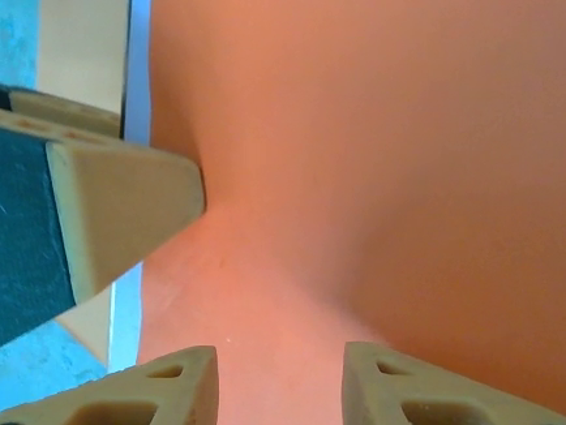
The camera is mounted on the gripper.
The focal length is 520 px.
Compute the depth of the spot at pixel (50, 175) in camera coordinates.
Roughly 10.0 cm.
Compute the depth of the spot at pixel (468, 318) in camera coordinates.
Roughly 9.4 cm.
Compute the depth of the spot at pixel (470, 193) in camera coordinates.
Roughly 9.2 cm.
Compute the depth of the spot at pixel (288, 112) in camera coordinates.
Roughly 11.2 cm.
